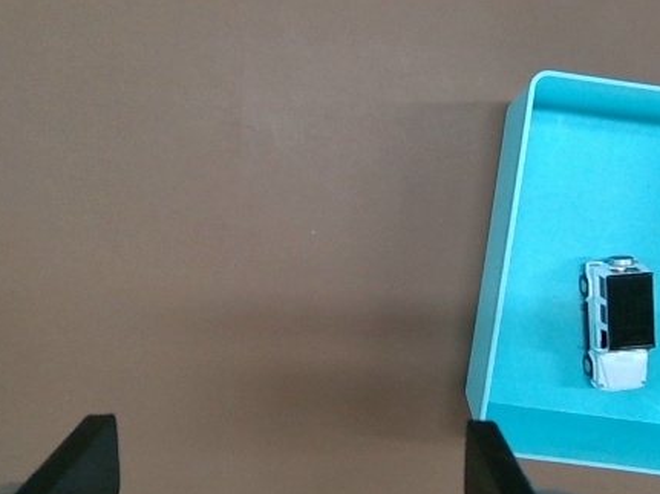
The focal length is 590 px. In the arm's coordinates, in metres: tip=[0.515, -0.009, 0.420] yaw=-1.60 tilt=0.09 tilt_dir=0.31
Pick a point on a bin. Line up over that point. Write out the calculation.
Bin: pixel (499, 294)
Spot straight below the gripper: (334, 267)
Gap right in the picture ≈ 0.136 m
Gap up in the picture ≈ -0.011 m
Picture right, in the arm's axes = (cos(yaw), sin(yaw)) = (cos(-1.60), sin(-1.60)) = (-0.029, -1.000)
Picture up, in the arm's axes = (-sin(yaw), cos(yaw)) = (1.000, -0.029)
Move = gap right · picture right + gap up · picture up = 0.136 · (-0.029, -1.000) + (-0.011) · (1.000, -0.029) = (-0.015, -0.136) m
Goal = tip + move = (0.515, -0.009) + (-0.015, -0.136) = (0.500, -0.145) m
Length of the move = √((-0.015)² + (-0.136)²) = 0.137 m
Already lined up (within 0.02 m)? 0.137 ≥ 0.02, so no
